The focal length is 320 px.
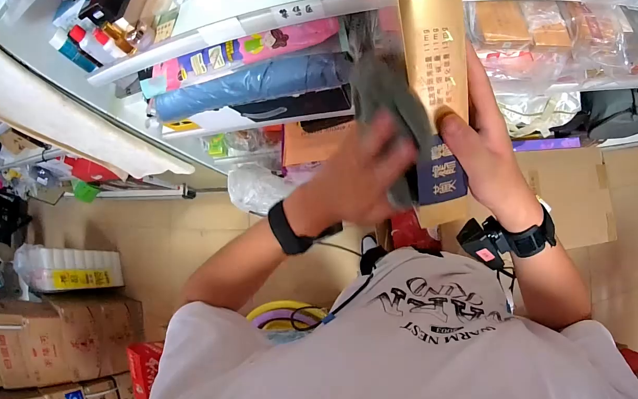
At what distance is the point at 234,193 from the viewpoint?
44.95 inches

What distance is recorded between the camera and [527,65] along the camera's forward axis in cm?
53.9

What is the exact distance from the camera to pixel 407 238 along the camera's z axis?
3.700 ft

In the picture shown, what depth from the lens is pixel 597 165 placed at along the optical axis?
2.825ft

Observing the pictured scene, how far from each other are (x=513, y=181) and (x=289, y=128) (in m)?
0.786

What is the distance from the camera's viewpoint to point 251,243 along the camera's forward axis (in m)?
0.361

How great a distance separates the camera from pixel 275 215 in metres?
0.367

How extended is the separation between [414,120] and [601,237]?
109.4 centimetres

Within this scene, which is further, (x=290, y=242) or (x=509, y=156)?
(x=290, y=242)

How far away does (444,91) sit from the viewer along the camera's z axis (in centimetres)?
19.9

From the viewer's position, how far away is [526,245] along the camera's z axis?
0.882 ft

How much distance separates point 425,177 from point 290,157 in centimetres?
75.1

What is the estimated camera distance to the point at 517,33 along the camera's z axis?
416 mm

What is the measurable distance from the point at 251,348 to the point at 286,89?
48.1 centimetres

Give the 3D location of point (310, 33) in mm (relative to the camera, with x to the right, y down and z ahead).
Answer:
(-23, -304, 538)

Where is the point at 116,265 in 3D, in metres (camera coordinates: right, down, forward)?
(-1.405, 0.506, 1.874)

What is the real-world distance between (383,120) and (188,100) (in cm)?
57.6

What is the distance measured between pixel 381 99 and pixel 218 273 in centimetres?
28.0

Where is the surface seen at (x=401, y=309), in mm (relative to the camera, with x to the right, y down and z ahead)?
(85, 122, 328)
